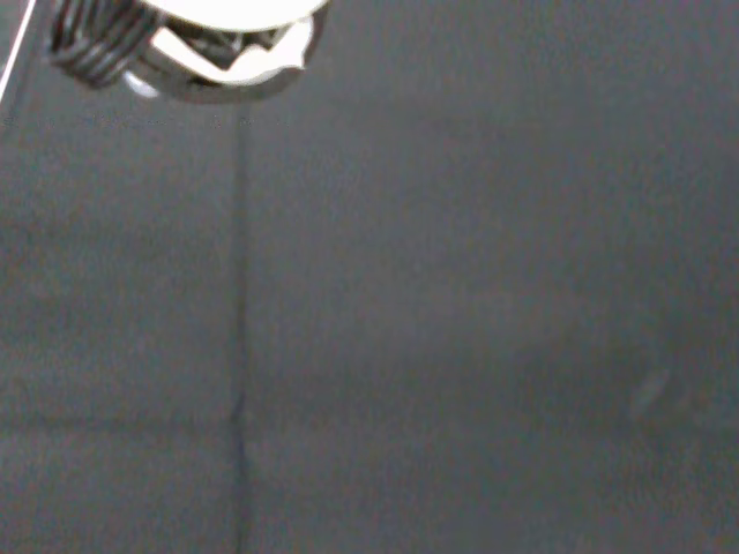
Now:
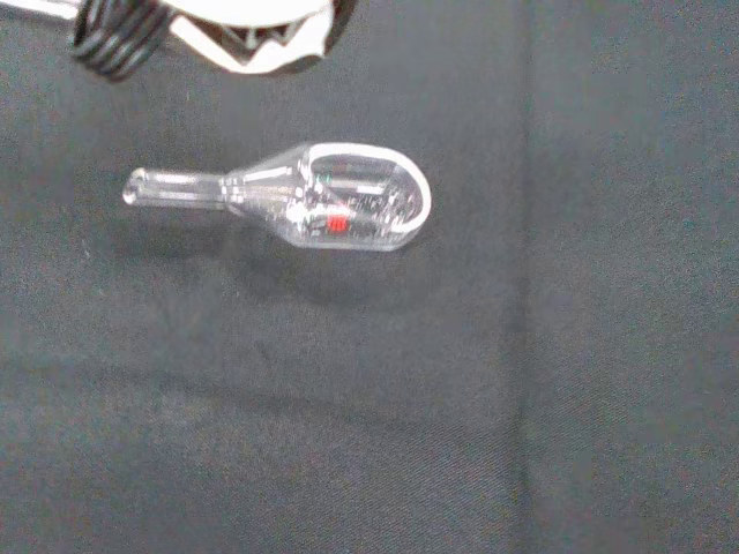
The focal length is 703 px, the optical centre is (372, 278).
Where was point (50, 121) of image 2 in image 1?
out of view
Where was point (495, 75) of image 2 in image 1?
[217, 125]
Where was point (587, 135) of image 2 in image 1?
[293, 172]
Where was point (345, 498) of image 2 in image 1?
[94, 489]
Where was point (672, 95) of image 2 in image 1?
[362, 133]
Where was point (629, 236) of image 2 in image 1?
[325, 253]
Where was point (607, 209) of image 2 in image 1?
[309, 233]
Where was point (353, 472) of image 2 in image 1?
[101, 468]
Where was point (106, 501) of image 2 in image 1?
out of view
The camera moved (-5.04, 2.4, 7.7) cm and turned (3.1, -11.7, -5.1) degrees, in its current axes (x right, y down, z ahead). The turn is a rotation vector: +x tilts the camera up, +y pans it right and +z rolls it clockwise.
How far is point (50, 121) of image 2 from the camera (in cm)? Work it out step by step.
Same point in image 1: out of view, so can't triangulate
Estimated depth ≈ 26.9 cm
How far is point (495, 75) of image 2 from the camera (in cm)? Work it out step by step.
Same point in image 1: (217, 125)
Lens distortion: small
With the camera's turn undone = (217, 125) rotated by (-3.1, 11.7, 5.1) degrees = (376, 161)
Disparity in x = 376 - 495 = -119 px
Pixels from centre = 376 - 372 = 4 px
Depth = (focal length × move right - pixels from centre × move ahead) / disparity = (703 × (-5.04) - 4 × 7.7) / (-119) = (-3543.12 - 30.8) / (-119) = -3573.92 / (-119) = 30.0 cm
